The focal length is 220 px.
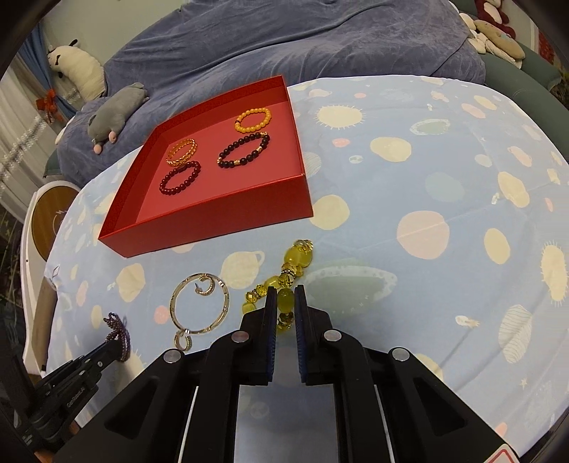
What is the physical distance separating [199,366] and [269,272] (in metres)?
0.108

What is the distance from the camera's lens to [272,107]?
11.88 inches

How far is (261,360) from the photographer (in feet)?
0.234

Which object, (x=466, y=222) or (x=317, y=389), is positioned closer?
(x=317, y=389)

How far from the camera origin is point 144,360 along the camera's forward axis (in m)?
0.158

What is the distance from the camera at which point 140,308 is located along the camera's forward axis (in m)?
0.187

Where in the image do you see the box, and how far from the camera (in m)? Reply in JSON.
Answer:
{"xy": [220, 221], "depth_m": 0.180}

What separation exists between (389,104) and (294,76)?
54.3 cm

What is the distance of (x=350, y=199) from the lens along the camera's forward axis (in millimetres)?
186

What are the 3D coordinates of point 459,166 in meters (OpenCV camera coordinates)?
(0.184, -0.078, 0.171)

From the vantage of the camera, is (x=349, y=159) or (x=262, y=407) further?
(x=349, y=159)

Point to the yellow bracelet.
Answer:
[285, 281]

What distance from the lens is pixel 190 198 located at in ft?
0.799

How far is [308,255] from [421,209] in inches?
4.16

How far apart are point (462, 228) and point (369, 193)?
9.2cm

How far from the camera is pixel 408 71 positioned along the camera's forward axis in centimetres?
55.4

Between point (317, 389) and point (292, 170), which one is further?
point (292, 170)

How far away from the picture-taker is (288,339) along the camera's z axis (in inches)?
5.63

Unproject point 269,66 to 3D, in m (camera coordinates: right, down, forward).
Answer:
(-0.058, -0.620, 0.612)
